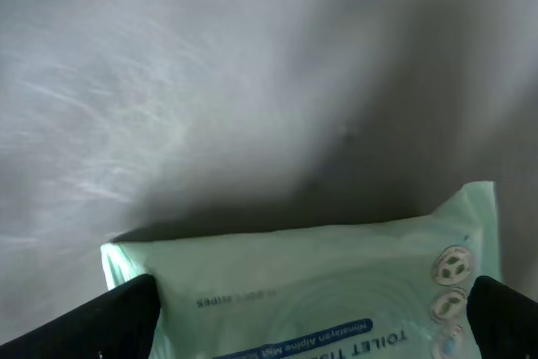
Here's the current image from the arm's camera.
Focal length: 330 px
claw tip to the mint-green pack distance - 0.7 centimetres
